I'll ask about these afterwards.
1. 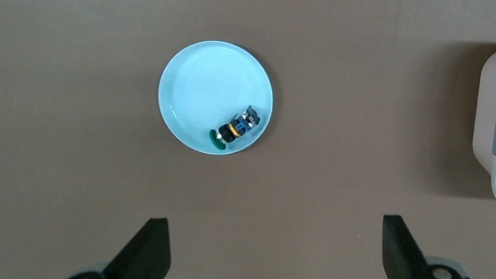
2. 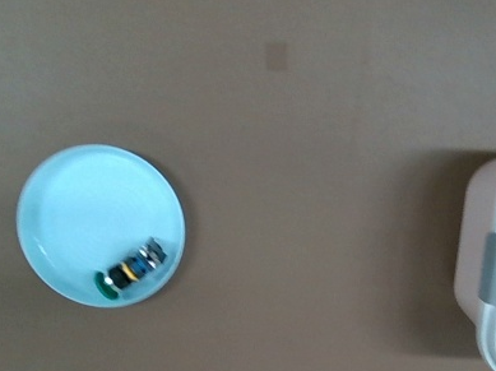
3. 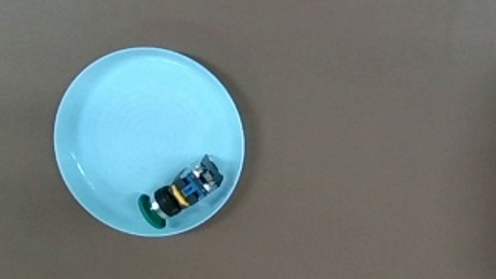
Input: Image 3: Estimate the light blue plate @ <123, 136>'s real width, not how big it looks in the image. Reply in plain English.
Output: Probably around 188mm.
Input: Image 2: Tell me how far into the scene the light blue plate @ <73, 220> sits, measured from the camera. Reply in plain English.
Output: 575mm or so.
